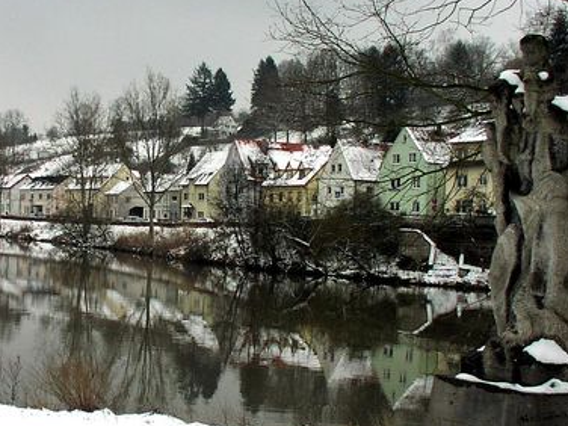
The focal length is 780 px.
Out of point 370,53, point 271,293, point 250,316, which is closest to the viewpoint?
point 370,53

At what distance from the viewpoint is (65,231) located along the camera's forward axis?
55.8 meters

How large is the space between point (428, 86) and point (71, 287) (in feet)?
87.1

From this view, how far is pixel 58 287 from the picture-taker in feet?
105

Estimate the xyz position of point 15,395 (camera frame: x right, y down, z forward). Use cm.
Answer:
(-466, 318, 1315)

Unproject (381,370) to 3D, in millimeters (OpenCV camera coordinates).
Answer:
(2205, 3616, 18254)

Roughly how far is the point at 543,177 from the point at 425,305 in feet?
83.2

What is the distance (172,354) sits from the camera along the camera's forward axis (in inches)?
741

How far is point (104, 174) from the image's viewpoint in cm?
6875

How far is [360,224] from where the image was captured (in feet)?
32.8

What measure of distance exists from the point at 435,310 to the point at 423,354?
786cm

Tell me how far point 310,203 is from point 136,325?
23508 mm

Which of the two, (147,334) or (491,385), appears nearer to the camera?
(491,385)

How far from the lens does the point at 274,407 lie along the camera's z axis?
14.2m

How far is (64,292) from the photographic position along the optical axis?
3027 centimetres

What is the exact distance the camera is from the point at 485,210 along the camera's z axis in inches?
497

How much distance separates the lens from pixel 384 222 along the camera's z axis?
10410 millimetres

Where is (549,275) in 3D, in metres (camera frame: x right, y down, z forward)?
(1.43, 0.34, 4.48)

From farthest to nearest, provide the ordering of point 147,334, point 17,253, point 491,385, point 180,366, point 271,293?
point 17,253 → point 271,293 → point 147,334 → point 180,366 → point 491,385

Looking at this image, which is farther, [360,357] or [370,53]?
[360,357]

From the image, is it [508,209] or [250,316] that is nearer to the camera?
[508,209]

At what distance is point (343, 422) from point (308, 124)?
638 centimetres

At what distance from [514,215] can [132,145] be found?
5600 centimetres
